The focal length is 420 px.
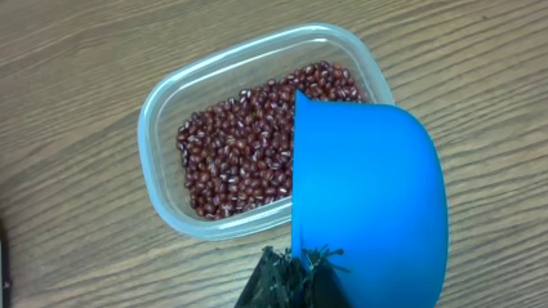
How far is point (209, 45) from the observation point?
1.201 ft

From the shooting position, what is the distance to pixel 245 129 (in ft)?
0.952

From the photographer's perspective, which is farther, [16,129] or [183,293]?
[16,129]

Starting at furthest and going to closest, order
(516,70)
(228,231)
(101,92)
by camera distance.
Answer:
(101,92) > (516,70) > (228,231)

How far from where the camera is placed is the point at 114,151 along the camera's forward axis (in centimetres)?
35.5

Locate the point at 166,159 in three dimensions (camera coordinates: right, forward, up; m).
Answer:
(-0.069, 0.280, -0.003)

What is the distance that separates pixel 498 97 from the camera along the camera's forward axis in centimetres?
30.3

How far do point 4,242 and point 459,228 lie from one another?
0.347m

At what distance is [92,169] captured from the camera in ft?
1.161

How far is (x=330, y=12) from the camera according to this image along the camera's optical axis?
0.352 metres

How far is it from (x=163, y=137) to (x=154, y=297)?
11.8 centimetres

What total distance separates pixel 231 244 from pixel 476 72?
228 mm

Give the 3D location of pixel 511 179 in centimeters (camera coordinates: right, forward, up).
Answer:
(16.8, 28.5, -1.9)

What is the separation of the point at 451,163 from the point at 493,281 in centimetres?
8.3

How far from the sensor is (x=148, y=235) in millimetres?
328

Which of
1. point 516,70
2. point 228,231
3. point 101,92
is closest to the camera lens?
point 228,231

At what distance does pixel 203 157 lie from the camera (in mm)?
292

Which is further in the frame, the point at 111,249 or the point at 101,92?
the point at 101,92

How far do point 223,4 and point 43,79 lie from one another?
17.7 centimetres

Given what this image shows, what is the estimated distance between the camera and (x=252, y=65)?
28.8 cm

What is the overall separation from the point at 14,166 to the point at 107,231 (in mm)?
108

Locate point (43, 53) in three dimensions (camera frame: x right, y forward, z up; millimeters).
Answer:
(-214, 399, 94)

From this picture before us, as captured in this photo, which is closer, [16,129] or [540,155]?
[540,155]
